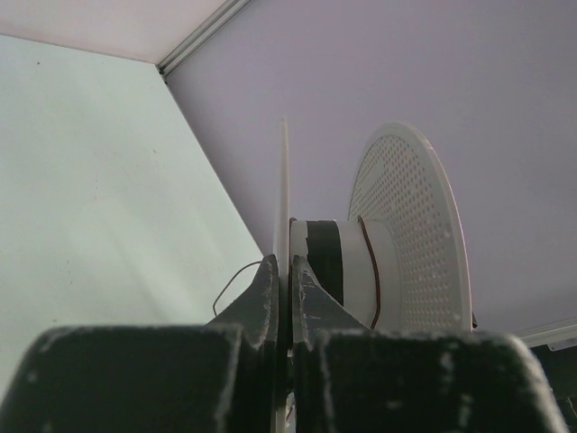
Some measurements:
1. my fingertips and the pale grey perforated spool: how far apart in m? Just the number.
0.083
